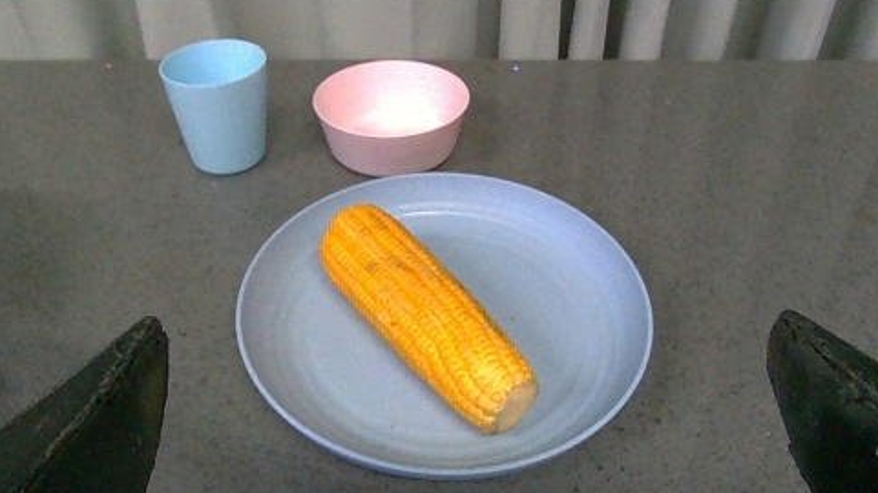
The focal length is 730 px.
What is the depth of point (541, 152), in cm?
57.5
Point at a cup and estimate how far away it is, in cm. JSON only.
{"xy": [192, 75], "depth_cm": 54.8}
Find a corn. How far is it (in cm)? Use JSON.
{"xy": [398, 285], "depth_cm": 38.0}
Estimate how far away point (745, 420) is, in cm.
36.6
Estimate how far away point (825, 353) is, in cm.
8.8
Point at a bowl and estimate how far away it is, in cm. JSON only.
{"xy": [391, 112], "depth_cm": 60.2}
